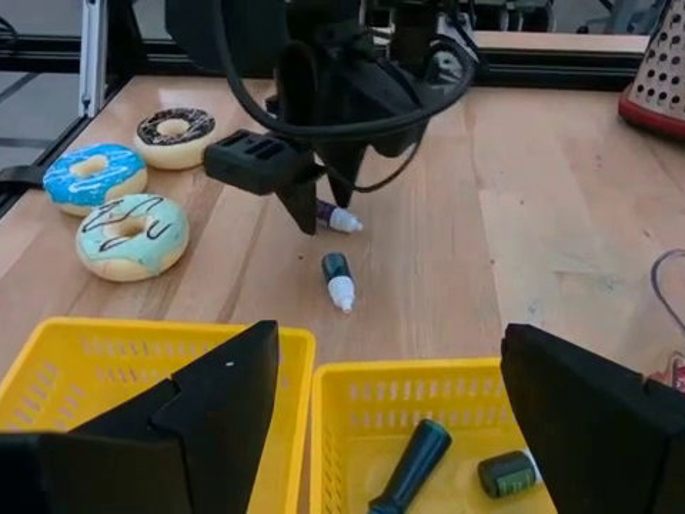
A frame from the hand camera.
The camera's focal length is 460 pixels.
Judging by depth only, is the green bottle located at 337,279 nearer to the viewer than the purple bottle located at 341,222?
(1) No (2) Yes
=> 2
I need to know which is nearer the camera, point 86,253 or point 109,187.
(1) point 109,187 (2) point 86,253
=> 2
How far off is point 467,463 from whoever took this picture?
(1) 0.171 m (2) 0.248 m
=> 2
